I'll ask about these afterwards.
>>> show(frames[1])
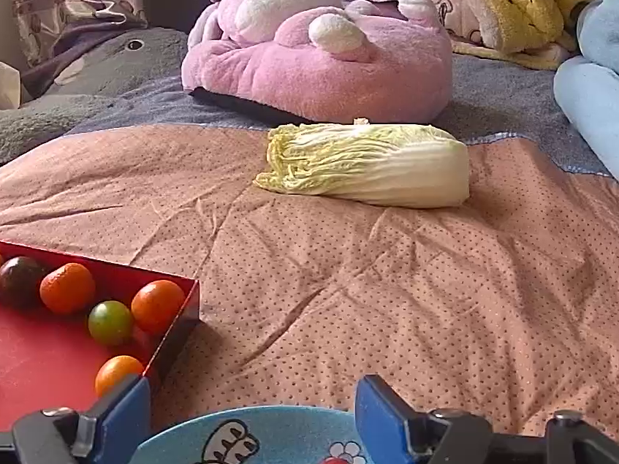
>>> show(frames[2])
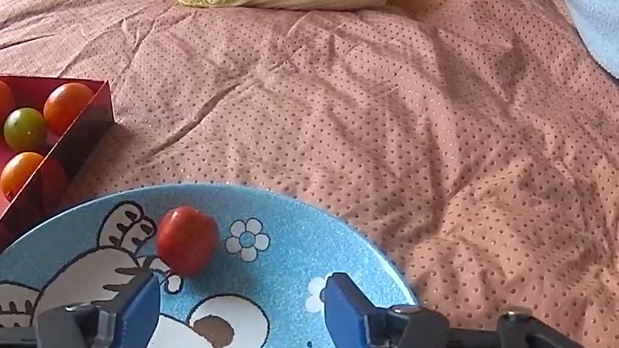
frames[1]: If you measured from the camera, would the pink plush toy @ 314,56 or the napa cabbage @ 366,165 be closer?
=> the napa cabbage
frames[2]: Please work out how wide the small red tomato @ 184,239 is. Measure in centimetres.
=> approx. 2.9 cm
